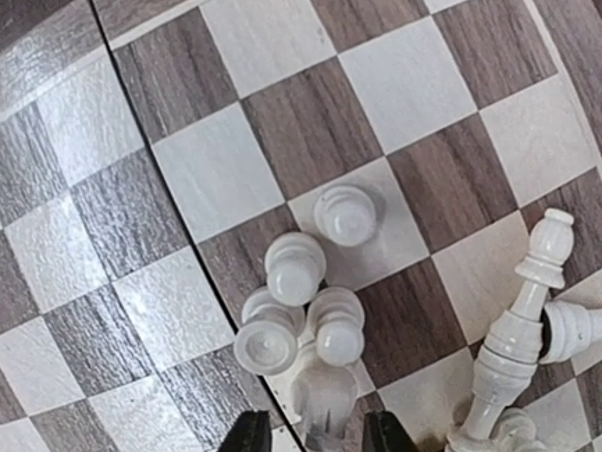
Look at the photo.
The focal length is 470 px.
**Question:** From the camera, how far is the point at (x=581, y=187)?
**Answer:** 12.4 cm

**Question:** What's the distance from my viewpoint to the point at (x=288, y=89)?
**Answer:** 12.4 cm

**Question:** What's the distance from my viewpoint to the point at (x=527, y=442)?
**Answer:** 11.6 cm

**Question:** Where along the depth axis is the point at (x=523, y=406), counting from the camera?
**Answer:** 13.3 cm

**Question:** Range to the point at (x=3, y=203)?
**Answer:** 13.1 cm

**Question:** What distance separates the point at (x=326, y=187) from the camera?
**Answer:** 12.7 cm

